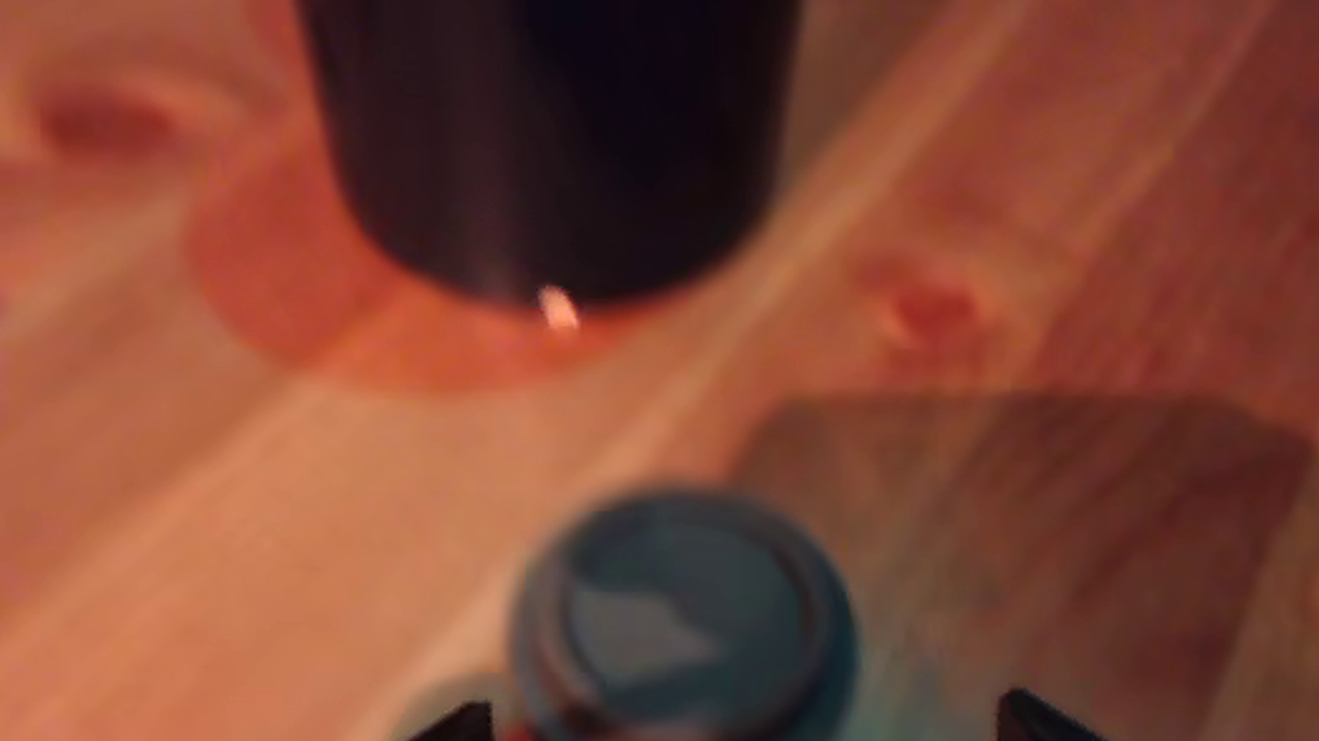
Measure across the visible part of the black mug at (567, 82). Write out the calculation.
Actual size ≈ 7.3 cm
Edges: (317, 82), (787, 82)
Size in pixels = 787 - 317 = 470 px
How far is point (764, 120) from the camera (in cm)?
18.8
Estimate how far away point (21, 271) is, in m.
0.19
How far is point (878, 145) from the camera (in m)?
0.23
